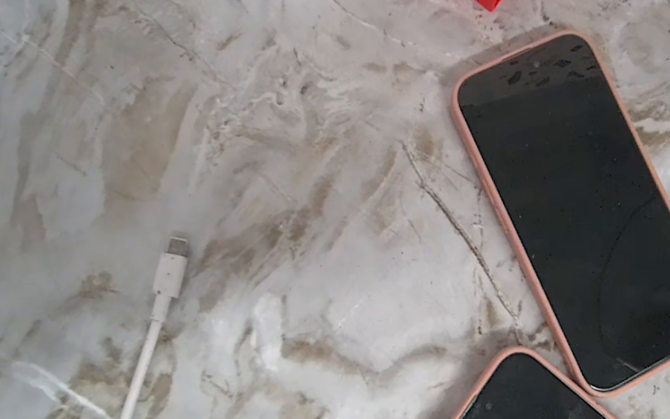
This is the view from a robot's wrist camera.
Q1. What depth would a depth sensor at the camera report for the spot at pixel (x=314, y=4) in millimetres? Answer in JSON.
A1. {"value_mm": 276}

Q2. i need the depth for the spot at pixel (x=444, y=283)
In millimetres, please. Answer in JSON.
A2. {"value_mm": 241}

Q3. How far does the camera sit from the spot at pixel (x=579, y=77) in millimetres? Answer in JSON.
A3. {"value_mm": 246}

Q4. Could you work out the distance between the spot at pixel (x=314, y=4) and the spot at pixel (x=360, y=338) in millimetres? Answer in JSON.
A4. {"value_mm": 145}

Q5. what depth is the spot at pixel (x=277, y=44) at
In millimetres, please. Answer in JSON.
A5. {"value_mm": 272}

Q6. So how far is the spot at pixel (x=277, y=44) from the spot at pixel (x=473, y=23) in millimetres? Answer in JSON.
A6. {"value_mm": 91}

Q7. What's the distance from my viewpoint to the spot at pixel (x=230, y=81) in millimetres? Answer in JSON.
A7. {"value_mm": 270}

